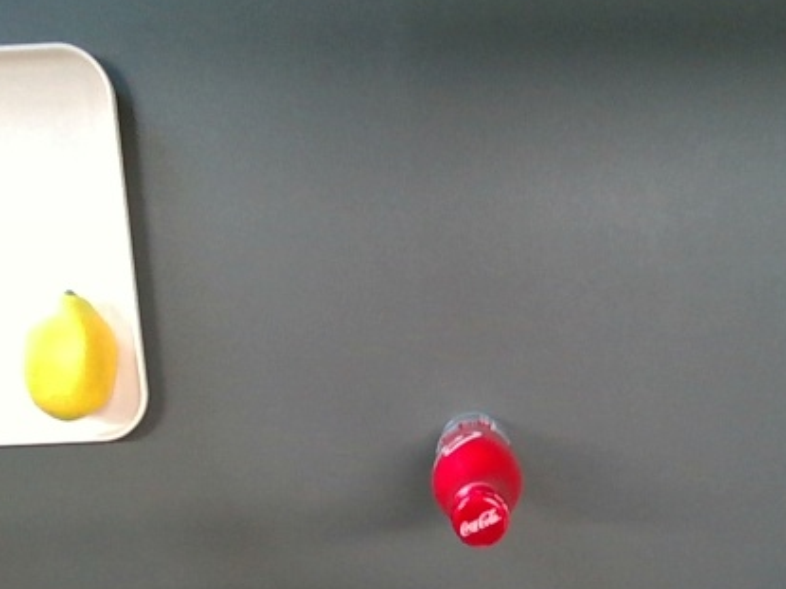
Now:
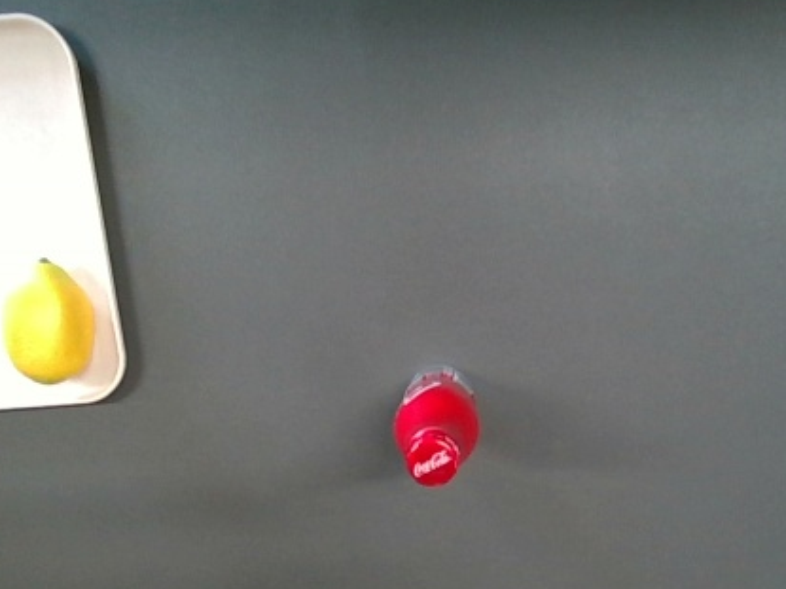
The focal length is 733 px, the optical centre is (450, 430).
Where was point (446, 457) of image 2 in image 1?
[495, 516]
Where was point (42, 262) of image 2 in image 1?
[68, 294]
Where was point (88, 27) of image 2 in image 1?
[126, 57]
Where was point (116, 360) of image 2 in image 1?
[138, 397]
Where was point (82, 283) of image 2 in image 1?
[107, 317]
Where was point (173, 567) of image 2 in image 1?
out of view
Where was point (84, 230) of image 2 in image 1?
[112, 262]
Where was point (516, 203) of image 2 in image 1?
[560, 248]
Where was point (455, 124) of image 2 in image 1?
[500, 165]
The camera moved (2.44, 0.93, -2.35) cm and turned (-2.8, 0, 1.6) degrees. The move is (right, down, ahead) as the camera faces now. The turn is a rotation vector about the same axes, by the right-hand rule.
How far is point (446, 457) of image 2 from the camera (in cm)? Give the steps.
Match in image 1: (495, 516)
Lens distortion: small
Without the rotation = (495, 516) rotated by (2.8, 0, -1.6) degrees = (497, 479)
Disparity in x = 497 − 446 = 51 px
Pixels from centre = 497 − 450 = 47 px
Depth = (focal length × move right − pixels from centre × move ahead) / disparity = (733 × 2.44 − 47 × (-2.35)) / 51 = (1788.52 − (-110.45)) / 51 = 1898.97 / 51 = 37.2 cm
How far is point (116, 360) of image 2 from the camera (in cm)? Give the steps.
Match in image 1: (138, 397)
Lens distortion: small
Without the rotation = (138, 397) rotated by (2.8, 0, -1.6) degrees = (136, 370)
Disparity in x = 136 − 116 = 20 px
Pixels from centre = 136 − 450 = -314 px
Depth = (focal length × move right − pixels from centre × move ahead) / disparity = (733 × 2.44 − (-314) × (-2.35)) / 20 = (1788.52 − 737.9) / 20 = 1050.62 / 20 = 52.5 cm
